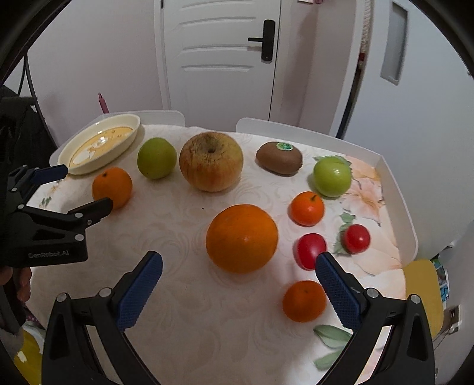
(1) Would the horizontal pixel coordinate of the centre be larger than that of the small green apple seen at (332, 176)?
1) yes
2) no
Solution: 2
(2) If a laser dot intended for the larger orange seen at (240, 237) fell on the small green apple seen at (332, 176), would the dot be off to the right or left of where it should be?
1) right
2) left
Solution: 1
(3) If the two objects were slid sideways until they lined up along the camera's line of sight, which would be blocked from view, the kiwi or the larger orange seen at (240, 237)?
1) the larger orange
2) the kiwi
Solution: 2
(4) Reading the photo row by row from the top, which of the larger orange seen at (240, 237) or the small green apple seen at (332, 176) would you reach first?
1) the small green apple
2) the larger orange
Solution: 1
